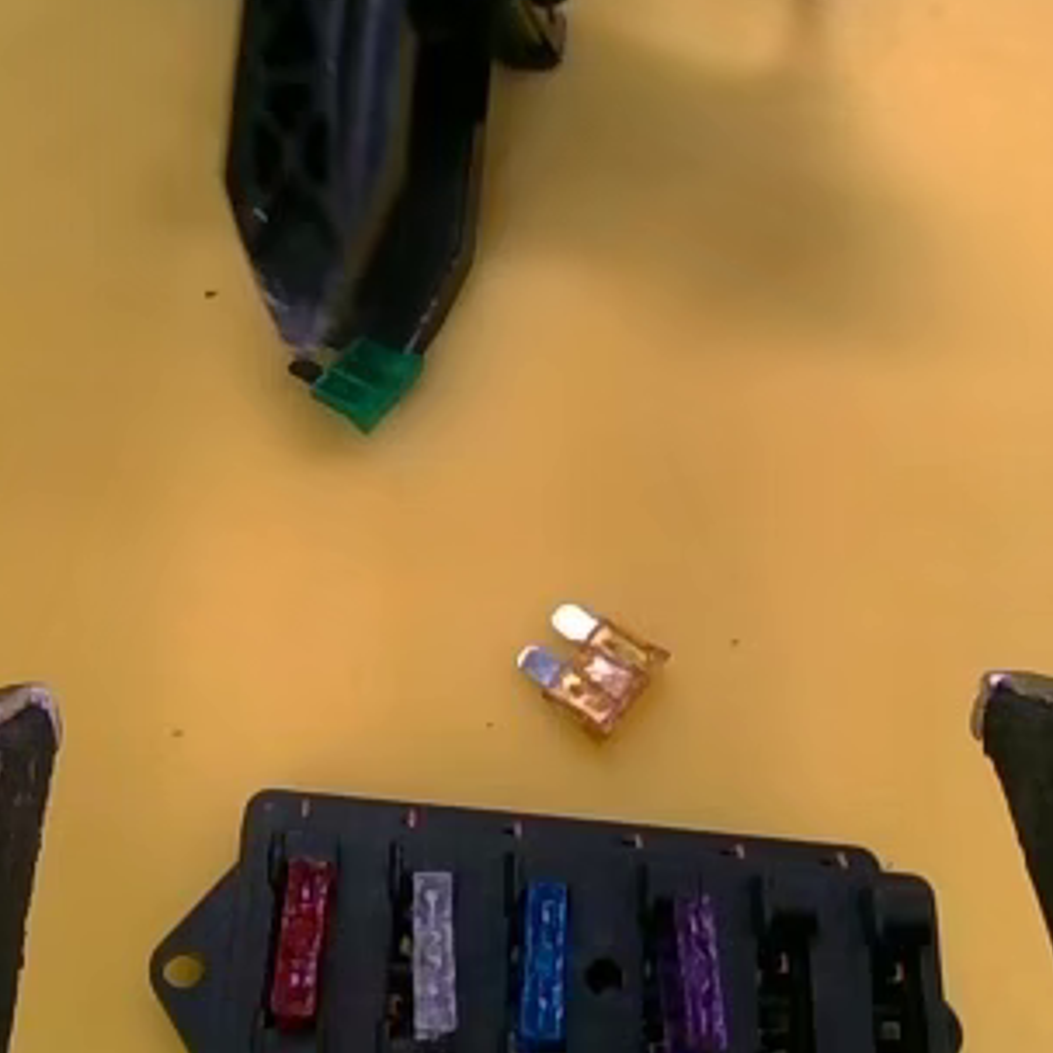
**Should the amber fuse go down or up in the frame in order to reach the black fuse box seen at [571, 995]? Format: JSON**
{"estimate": "down"}

**Does the amber fuse have a width below 0.035 metres? Format: JSON**
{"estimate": true}

